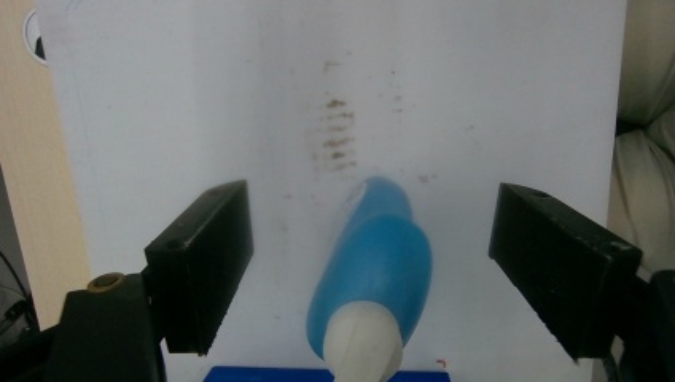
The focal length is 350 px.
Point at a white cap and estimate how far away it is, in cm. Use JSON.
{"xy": [362, 339], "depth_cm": 13.4}
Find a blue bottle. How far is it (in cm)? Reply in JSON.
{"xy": [366, 306], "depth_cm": 14.5}
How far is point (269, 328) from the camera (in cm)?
34.9
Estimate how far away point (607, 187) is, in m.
0.301
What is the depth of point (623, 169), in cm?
42.6
